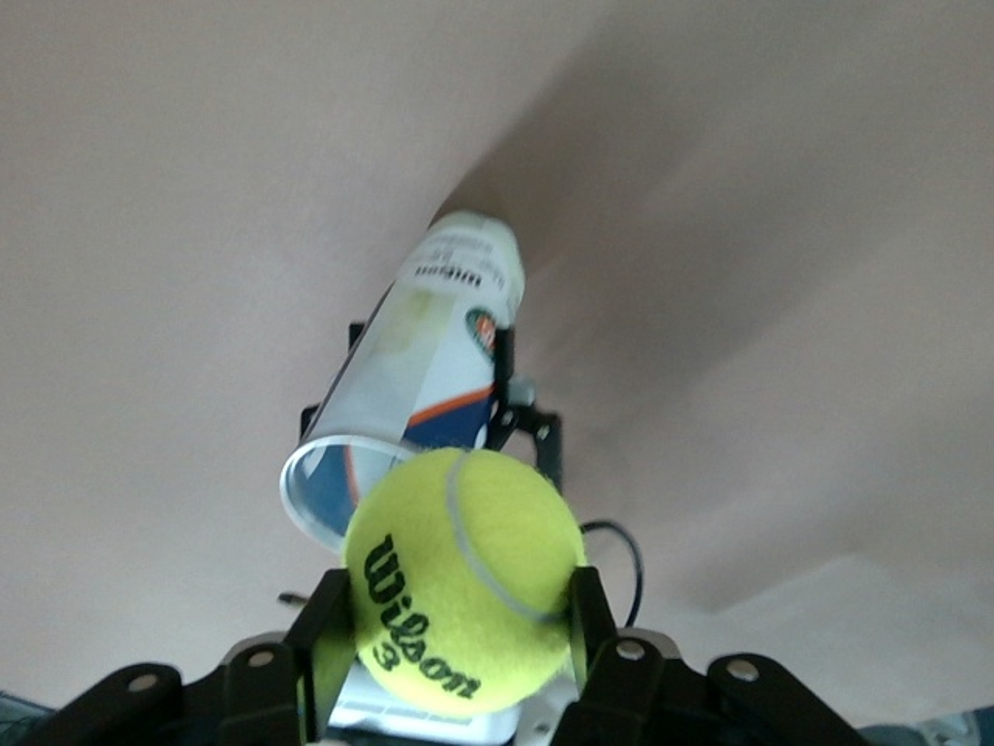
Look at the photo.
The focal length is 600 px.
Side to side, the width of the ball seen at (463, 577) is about 5.1 centimetres.
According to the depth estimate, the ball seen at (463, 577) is 12.9 centimetres from the camera.
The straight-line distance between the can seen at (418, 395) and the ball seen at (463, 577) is 11.4 centimetres.
